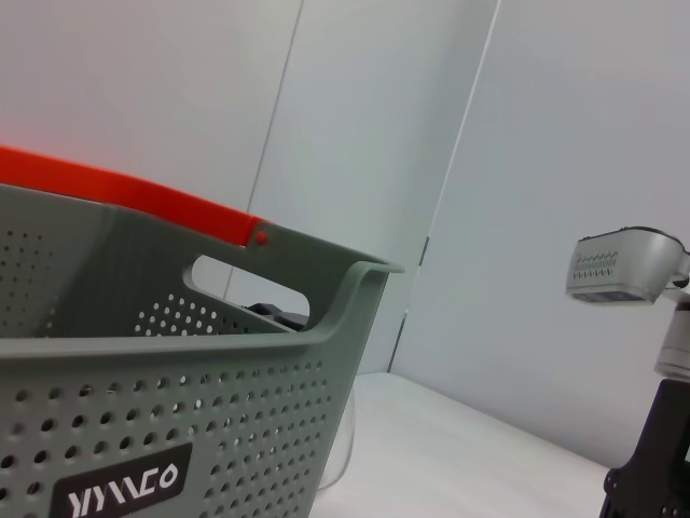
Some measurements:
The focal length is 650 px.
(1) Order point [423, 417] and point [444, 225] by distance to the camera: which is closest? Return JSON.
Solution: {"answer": "point [423, 417]"}
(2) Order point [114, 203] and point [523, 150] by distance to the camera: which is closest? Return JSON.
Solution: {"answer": "point [114, 203]"}
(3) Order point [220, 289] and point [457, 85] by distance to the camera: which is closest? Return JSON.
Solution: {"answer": "point [220, 289]"}
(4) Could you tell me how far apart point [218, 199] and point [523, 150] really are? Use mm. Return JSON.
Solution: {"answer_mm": 490}
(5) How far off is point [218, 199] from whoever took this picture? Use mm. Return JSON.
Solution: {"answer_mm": 593}
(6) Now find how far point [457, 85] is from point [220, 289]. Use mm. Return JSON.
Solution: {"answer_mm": 473}
